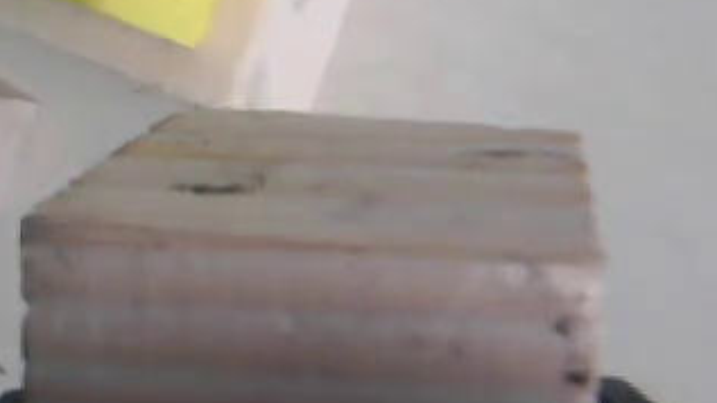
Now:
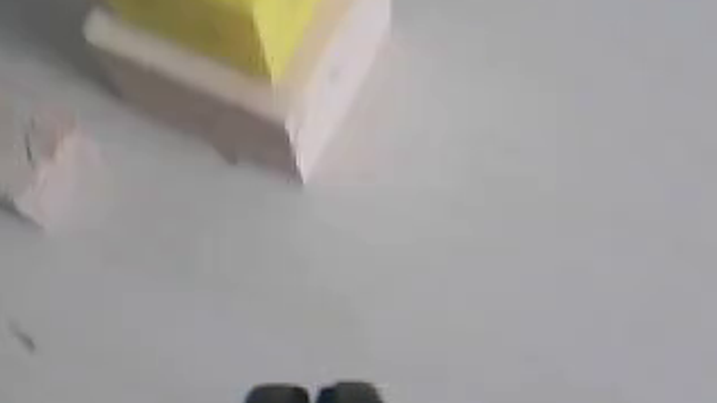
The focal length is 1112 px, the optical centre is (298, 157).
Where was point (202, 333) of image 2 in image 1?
hidden
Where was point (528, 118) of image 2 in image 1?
[604, 0]
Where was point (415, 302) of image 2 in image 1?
hidden
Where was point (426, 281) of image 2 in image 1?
hidden
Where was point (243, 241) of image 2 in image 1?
hidden
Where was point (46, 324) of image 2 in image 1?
[3, 329]
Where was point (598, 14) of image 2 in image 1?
out of view
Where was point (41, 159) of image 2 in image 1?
out of view
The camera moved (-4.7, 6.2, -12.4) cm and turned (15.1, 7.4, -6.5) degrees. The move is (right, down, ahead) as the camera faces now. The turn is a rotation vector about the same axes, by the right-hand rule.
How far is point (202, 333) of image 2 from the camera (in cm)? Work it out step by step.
In image 1: hidden, so can't triangulate
Depth by eye ≈ 42.3 cm
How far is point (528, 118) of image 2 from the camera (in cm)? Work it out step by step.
In image 1: (604, 0)
Lens distortion: small
Corrected for the turn = (604, 0) rotated by (-15.1, -7.4, 6.5) degrees = (453, 322)
Disparity in y = 322 − 118 = 204 px
Pixels from centre = 322 − 157 = 165 px
Depth = (focal length × move down − pixels from centre × move ahead) / disparity = (1112 × 6.2 − 165 × (-12.4)) / 204 = (6894.4 − (-2046)) / 204 = 8940.4 / 204 = 43.8 cm
